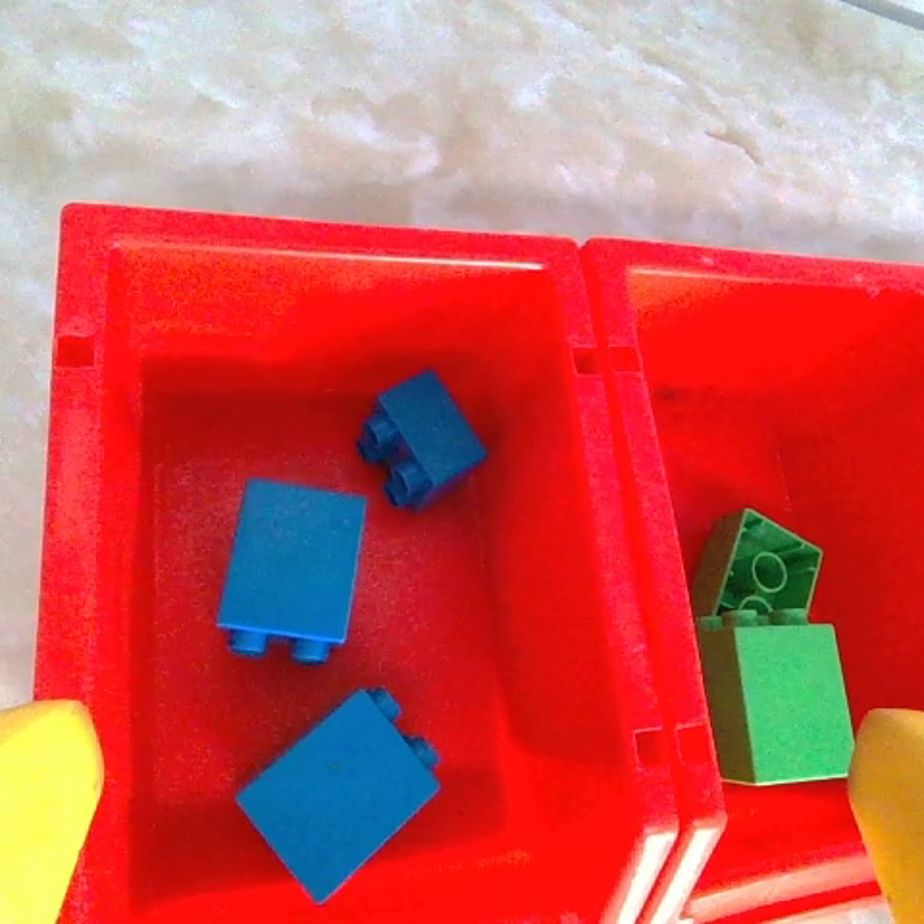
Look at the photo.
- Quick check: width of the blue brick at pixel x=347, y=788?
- 3.9 cm.
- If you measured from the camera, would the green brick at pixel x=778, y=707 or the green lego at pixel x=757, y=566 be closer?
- The green brick.
